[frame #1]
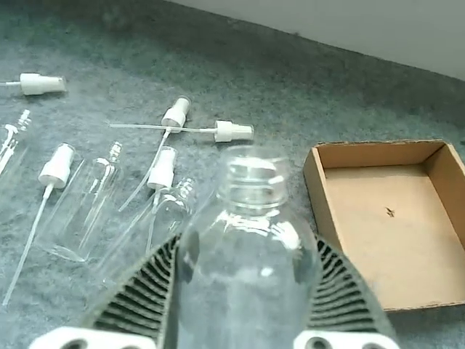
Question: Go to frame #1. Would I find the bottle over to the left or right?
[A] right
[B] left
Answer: B

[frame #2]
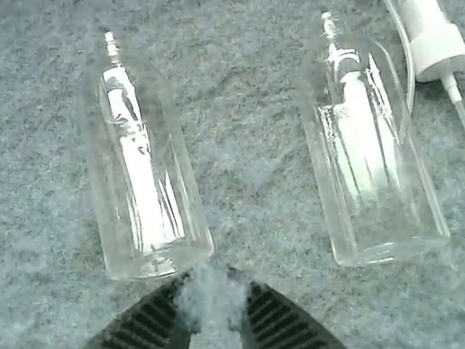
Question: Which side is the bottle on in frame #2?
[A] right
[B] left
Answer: A

